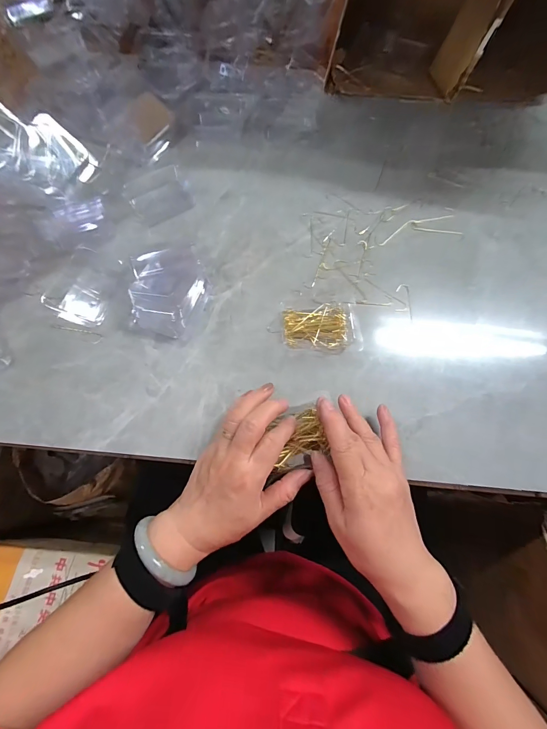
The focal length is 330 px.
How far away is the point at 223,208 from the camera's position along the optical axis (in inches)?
16.82

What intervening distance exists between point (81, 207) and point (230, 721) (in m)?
0.48

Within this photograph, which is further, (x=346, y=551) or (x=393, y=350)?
(x=393, y=350)

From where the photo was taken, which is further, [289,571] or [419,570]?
[289,571]

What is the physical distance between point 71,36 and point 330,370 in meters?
0.56

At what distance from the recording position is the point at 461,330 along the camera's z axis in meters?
0.37

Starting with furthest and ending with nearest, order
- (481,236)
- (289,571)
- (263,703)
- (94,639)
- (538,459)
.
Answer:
(481,236)
(289,571)
(538,459)
(94,639)
(263,703)

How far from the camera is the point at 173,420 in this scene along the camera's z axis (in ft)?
1.10

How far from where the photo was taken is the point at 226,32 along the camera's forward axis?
0.52m

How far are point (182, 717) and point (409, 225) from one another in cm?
50.3

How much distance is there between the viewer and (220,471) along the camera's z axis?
276 mm

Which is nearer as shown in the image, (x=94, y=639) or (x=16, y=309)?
(x=94, y=639)

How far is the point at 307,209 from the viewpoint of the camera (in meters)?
0.42

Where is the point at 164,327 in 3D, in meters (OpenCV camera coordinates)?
(-0.122, -0.041, 0.364)

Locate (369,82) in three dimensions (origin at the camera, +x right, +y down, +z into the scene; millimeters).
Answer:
(148, -436, 506)

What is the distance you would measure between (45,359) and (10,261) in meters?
0.12

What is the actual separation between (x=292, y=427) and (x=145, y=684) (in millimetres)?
194

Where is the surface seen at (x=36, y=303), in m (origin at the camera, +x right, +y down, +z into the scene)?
(-0.269, -0.069, 0.371)

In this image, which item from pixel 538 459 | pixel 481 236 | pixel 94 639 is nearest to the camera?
pixel 94 639

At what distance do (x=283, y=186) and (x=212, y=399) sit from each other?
0.30 meters

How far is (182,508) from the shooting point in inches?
11.28

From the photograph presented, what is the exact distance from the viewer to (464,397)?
1.140ft

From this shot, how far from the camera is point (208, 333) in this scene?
14.45 inches
